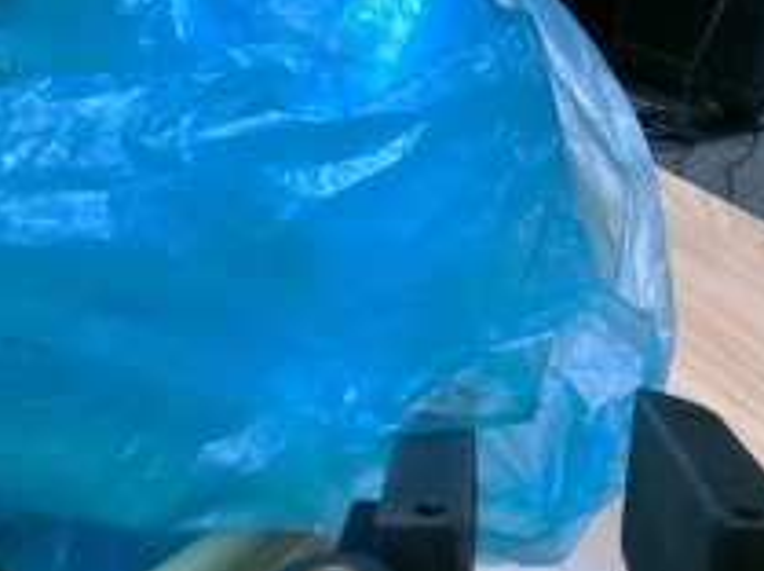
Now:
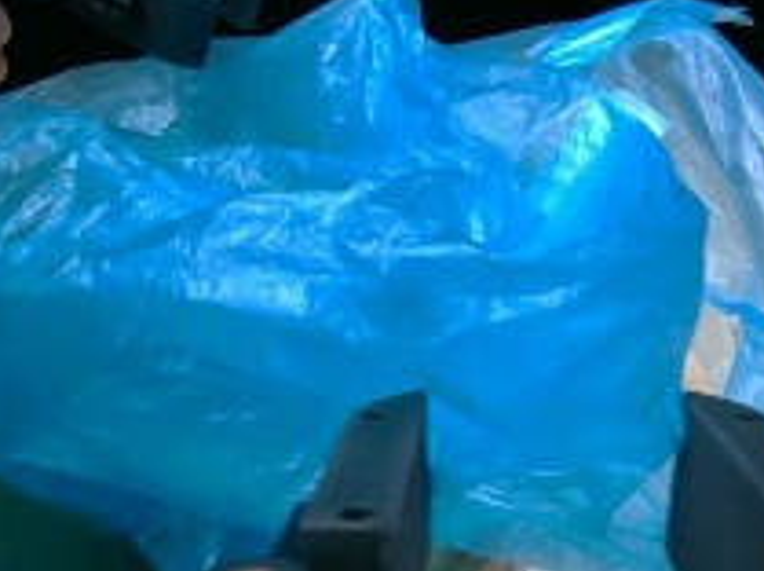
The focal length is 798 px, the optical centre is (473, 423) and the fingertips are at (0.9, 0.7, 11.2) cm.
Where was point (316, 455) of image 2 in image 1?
[156, 438]
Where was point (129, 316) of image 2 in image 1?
out of view
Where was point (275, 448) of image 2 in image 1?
[107, 433]
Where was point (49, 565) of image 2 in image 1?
out of view
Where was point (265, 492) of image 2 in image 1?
[98, 481]
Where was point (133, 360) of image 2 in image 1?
out of view
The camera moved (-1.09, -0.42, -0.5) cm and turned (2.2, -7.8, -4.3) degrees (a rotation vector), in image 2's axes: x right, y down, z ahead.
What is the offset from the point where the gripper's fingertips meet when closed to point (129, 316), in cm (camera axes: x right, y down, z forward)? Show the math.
Match in image 1: out of view, so can't triangulate
Estimated depth ≈ 14.4 cm
Right of the camera = (x - centre x) · depth / focal length = (129 - 473) · 14.4 / 798 = -6.2 cm
Down from the camera = (y - centre y) · depth / focal length = (316 - 423) · 14.4 / 798 = -1.9 cm
Offset = (right, down, depth) - fingertips = (-6.2, -1.9, 14.4) - (0.9, 0.7, 11.2) = (-7.1, -2.6, 3.2) cm
Between the fingers? no
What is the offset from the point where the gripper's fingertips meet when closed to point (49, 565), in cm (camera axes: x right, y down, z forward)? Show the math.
Match in image 1: out of view, so can't triangulate
Estimated depth ≈ 27.8 cm
Right of the camera = (x - centre x) · depth / focal length = (49 - 473) · 27.8 / 798 = -14.8 cm
Down from the camera = (y - centre y) · depth / focal length = (565 - 423) · 27.8 / 798 = 4.9 cm
Offset = (right, down, depth) - fingertips = (-14.8, 4.9, 27.8) - (0.9, 0.7, 11.2) = (-15.7, 4.2, 16.6) cm
Between the fingers? no
